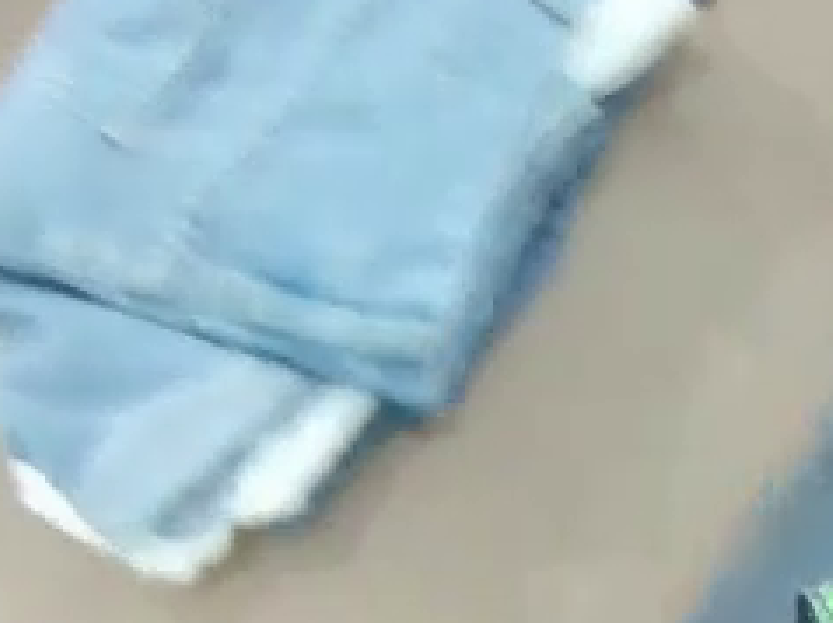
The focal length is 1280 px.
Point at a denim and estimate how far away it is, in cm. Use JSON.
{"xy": [278, 159], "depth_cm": 41.0}
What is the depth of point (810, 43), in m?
0.52
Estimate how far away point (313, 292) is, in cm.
39.2
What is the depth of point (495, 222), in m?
0.42
